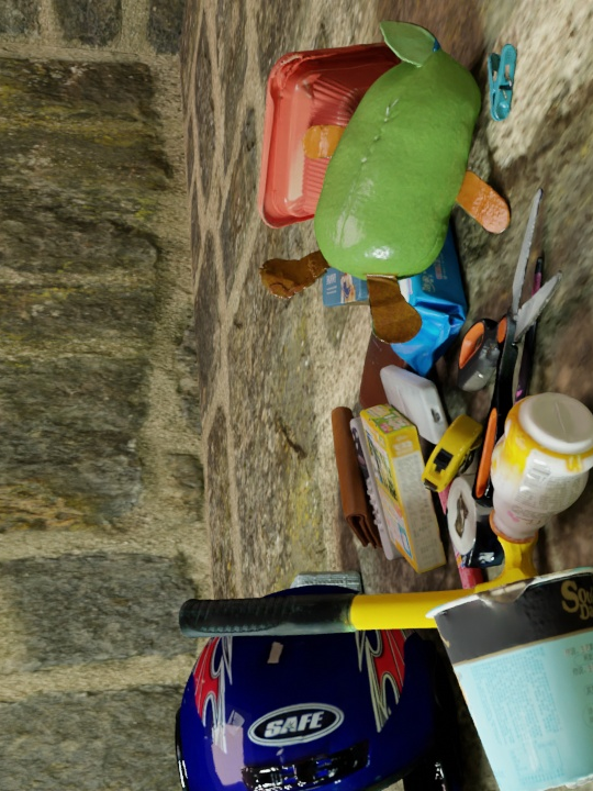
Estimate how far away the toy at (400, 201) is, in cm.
82.4
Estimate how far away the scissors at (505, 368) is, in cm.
73.2
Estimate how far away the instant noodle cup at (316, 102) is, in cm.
95.2
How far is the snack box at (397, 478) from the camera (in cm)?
93.3
